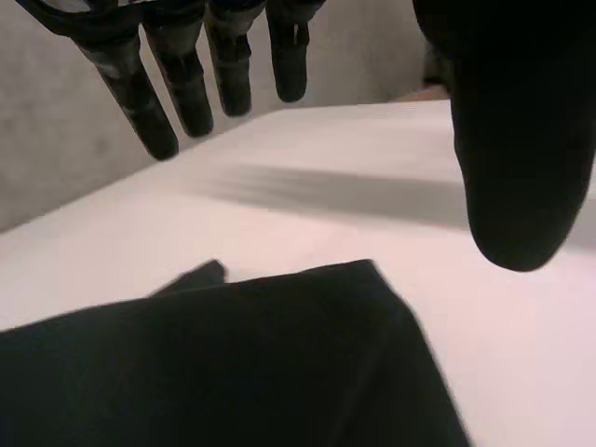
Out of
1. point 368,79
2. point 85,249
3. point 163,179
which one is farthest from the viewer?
point 368,79

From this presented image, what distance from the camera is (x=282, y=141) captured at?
68.9 cm

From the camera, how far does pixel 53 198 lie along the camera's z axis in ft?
2.093

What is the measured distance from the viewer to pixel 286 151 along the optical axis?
2.037 ft

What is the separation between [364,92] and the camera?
1304 millimetres

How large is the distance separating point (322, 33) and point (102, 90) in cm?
68.2

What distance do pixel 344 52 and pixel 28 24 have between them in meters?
0.864

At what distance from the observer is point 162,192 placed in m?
0.591

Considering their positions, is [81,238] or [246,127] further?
[246,127]

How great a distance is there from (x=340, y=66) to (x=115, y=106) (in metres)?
0.744

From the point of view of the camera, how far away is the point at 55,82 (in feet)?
2.012

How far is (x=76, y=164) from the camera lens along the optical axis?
656mm

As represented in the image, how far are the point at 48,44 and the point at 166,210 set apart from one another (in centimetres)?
36.6

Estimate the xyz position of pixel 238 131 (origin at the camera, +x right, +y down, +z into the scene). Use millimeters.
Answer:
(-140, -221, 853)

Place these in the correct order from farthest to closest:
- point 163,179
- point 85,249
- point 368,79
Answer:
point 368,79, point 163,179, point 85,249

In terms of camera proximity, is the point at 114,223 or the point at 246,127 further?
the point at 246,127

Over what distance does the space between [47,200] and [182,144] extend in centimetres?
28.2

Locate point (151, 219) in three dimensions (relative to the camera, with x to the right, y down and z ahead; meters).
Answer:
(-0.205, -0.010, 0.508)

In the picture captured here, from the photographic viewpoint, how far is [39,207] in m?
0.625

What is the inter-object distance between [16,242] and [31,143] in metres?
0.173

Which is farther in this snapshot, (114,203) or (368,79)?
(368,79)

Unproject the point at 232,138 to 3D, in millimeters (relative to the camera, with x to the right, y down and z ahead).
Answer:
(-147, -196, 809)

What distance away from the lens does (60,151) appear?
635 millimetres
